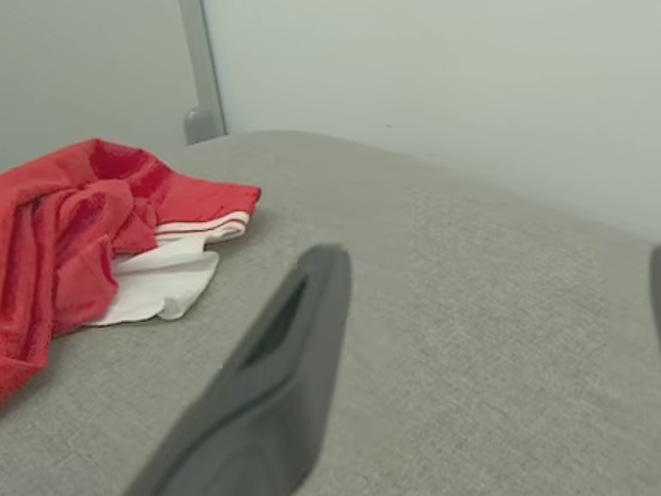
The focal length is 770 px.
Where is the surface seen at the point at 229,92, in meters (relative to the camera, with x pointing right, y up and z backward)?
(-0.133, 0.213, -1.074)

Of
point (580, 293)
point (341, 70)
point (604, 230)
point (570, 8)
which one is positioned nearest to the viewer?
point (580, 293)

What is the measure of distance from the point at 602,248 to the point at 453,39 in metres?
0.337

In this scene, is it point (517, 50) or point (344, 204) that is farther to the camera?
point (517, 50)

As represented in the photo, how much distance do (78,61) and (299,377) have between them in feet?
3.104

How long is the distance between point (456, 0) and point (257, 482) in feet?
2.236

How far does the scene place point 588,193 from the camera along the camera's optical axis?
0.660 meters

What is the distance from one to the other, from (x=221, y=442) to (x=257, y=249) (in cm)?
39.7

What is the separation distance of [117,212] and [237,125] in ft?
2.119

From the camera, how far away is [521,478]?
0.291 meters

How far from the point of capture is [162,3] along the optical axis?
1000 millimetres

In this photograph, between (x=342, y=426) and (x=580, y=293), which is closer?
(x=342, y=426)

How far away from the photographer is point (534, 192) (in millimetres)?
714

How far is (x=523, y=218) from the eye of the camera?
501mm

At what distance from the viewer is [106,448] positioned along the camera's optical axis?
0.345 metres

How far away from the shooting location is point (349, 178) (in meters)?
0.570

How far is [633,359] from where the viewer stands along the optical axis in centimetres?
34.5

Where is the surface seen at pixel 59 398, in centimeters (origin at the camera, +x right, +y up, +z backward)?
(-12.0, -6.8, -37.8)

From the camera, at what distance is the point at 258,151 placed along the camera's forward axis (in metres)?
0.645

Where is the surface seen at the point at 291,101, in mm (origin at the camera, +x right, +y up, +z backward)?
(-46, 183, -969)

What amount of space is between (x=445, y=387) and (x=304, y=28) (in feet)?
2.100

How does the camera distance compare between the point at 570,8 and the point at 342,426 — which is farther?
the point at 570,8

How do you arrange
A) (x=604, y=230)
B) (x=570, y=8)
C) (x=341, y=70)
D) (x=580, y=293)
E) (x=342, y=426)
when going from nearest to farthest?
(x=342, y=426)
(x=580, y=293)
(x=604, y=230)
(x=570, y=8)
(x=341, y=70)
